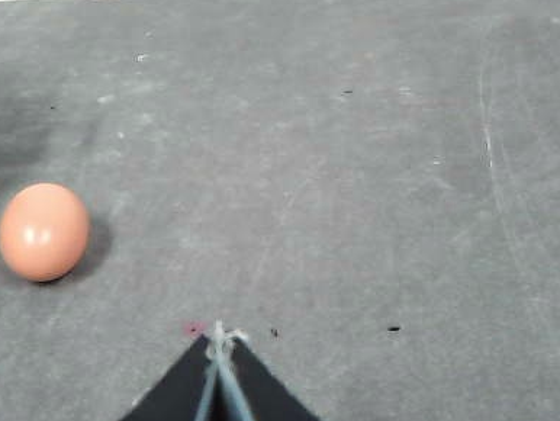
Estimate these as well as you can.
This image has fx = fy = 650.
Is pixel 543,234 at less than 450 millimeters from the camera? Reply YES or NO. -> YES
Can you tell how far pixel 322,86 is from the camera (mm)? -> approximately 495 millimeters
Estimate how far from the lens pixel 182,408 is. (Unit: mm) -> approximately 94 millimeters
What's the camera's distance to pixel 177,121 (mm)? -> approximately 460 millimeters
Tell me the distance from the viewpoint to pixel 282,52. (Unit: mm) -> approximately 553 millimeters
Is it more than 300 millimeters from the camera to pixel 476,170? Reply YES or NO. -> YES
